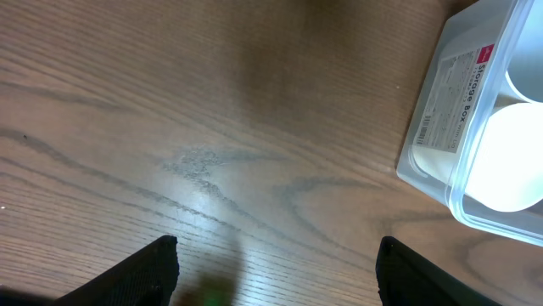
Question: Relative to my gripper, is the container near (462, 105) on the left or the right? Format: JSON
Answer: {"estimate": "right"}

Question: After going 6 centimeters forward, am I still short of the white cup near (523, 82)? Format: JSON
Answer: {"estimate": true}

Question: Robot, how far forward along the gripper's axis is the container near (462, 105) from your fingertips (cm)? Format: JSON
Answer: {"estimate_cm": 12}

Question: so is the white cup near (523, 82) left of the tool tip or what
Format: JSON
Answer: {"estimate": false}

